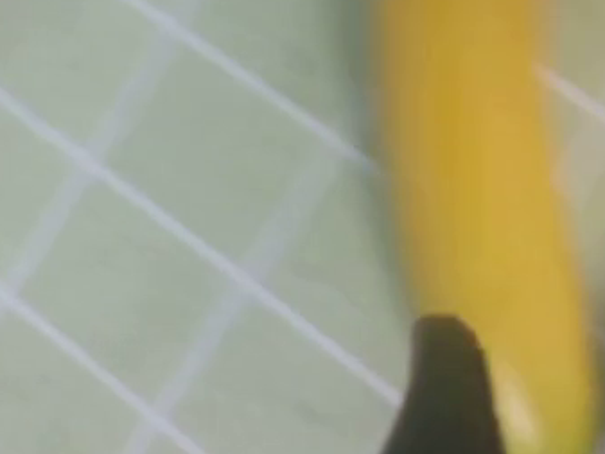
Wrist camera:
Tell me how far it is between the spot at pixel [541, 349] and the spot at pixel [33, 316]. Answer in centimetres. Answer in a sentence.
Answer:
Between the spot at pixel [541, 349] and the spot at pixel [33, 316], the distance is 12.6 cm.
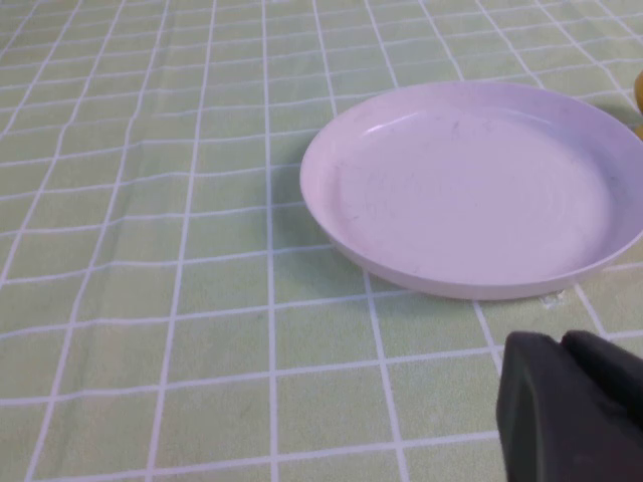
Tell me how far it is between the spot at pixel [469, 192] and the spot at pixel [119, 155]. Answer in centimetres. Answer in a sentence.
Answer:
Between the spot at pixel [469, 192] and the spot at pixel [119, 155], the distance is 23.1 cm.
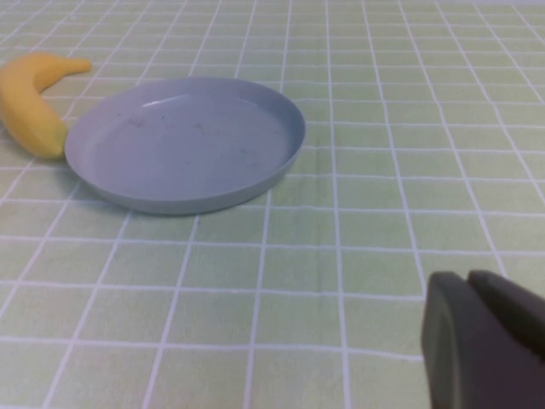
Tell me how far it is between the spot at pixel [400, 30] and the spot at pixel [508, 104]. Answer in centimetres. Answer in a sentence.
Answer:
Between the spot at pixel [400, 30] and the spot at pixel [508, 104], the distance is 19.9 cm.
